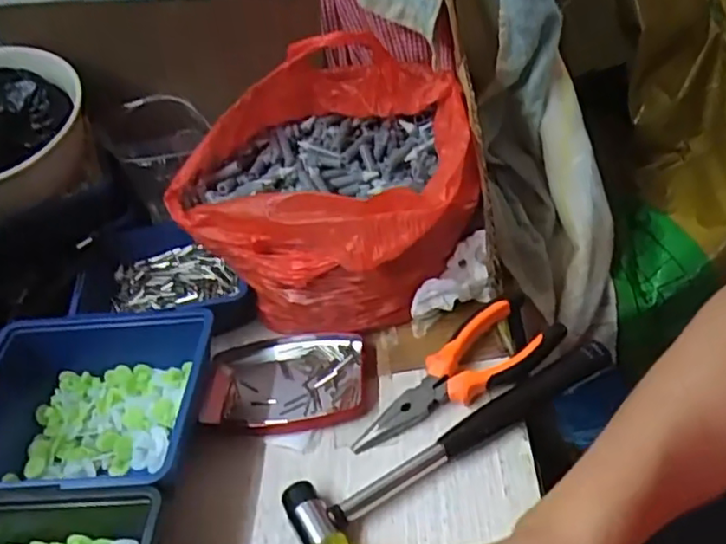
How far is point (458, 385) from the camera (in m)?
0.437
